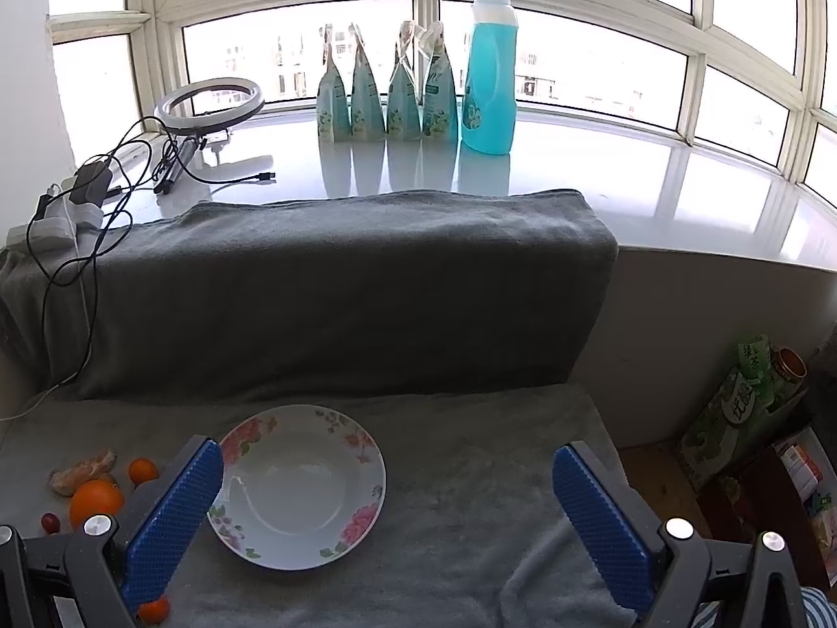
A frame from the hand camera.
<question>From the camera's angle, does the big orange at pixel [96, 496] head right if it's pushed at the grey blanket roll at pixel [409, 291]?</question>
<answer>yes</answer>
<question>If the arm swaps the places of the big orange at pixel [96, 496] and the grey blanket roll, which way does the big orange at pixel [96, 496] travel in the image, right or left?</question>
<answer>right</answer>
